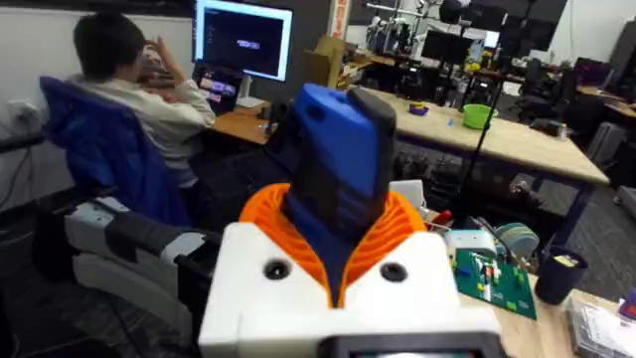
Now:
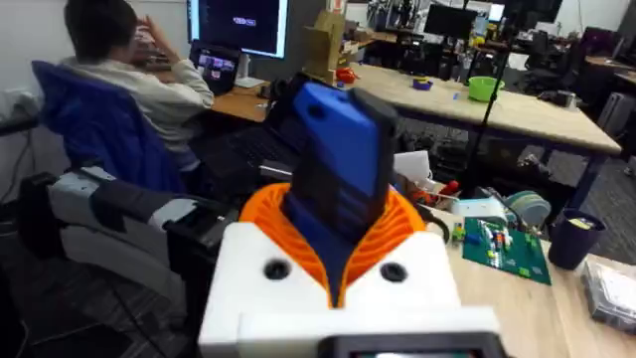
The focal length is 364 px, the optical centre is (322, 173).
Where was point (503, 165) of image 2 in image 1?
[495, 192]
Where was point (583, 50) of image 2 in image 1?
[575, 79]
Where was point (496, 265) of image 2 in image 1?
[484, 297]
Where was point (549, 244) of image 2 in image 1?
[535, 278]
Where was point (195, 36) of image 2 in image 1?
[199, 56]
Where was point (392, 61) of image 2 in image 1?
[389, 85]
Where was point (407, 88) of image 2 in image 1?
[404, 112]
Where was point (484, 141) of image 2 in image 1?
[477, 167]
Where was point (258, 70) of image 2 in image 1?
[259, 90]
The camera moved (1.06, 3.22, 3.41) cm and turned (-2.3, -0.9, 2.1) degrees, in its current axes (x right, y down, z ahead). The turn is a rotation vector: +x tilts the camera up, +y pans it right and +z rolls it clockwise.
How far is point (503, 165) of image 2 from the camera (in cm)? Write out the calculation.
In image 1: (495, 192)
Lens distortion: small
Corrected for the turn = (495, 192) rotated by (2.3, 0.9, -2.1) degrees = (502, 171)
Disparity in y = 171 − 165 = 6 px, too small to triangulate
Depth by eye ≈ 229.2 cm
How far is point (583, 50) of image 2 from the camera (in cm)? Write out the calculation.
In image 1: (575, 79)
Lens distortion: small
Corrected for the turn = (575, 79) rotated by (2.3, 0.9, -2.1) degrees = (583, 53)
Disparity in y = 53 − 50 = 3 px, too small to triangulate
Depth by eye ≈ 517.6 cm
